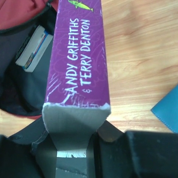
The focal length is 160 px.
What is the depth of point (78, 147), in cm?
10.4
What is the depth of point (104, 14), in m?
0.36
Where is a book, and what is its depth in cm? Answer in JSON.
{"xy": [34, 48], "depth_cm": 41.1}
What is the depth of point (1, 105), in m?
0.40
